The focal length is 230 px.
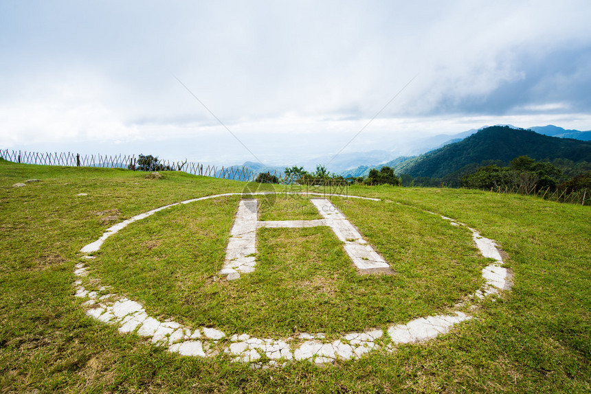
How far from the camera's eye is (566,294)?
11.9ft

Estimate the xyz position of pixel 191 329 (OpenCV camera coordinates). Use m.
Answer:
(-1.29, 1.65, 2.84)

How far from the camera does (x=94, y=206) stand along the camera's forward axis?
7.39 meters

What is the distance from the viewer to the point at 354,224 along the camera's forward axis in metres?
6.70

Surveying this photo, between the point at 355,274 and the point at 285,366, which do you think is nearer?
the point at 285,366

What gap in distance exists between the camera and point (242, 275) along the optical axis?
4051mm

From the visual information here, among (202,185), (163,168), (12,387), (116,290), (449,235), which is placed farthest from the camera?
(163,168)

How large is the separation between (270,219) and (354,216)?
2.72 m

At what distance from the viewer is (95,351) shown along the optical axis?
2.51 metres

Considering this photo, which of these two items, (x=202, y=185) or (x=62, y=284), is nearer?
(x=62, y=284)

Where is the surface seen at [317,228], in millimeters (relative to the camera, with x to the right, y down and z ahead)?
(597, 882, 6328)

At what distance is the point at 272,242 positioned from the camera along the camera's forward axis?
548 centimetres

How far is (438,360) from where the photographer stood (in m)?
2.49

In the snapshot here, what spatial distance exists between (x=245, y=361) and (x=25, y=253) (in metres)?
5.11

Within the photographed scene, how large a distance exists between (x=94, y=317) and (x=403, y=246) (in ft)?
18.5

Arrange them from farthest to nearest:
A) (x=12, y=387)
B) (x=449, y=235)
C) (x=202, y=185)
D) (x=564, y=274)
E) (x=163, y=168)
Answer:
(x=163, y=168)
(x=202, y=185)
(x=449, y=235)
(x=564, y=274)
(x=12, y=387)

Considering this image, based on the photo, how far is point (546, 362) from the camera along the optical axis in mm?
2484

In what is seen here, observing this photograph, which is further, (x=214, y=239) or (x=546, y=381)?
(x=214, y=239)

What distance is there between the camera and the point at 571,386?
2.23m

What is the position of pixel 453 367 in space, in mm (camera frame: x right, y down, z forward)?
(1652, 1789, 2402)

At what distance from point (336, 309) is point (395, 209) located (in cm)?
605

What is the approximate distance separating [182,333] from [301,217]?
194 inches

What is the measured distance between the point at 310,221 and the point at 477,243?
423 centimetres
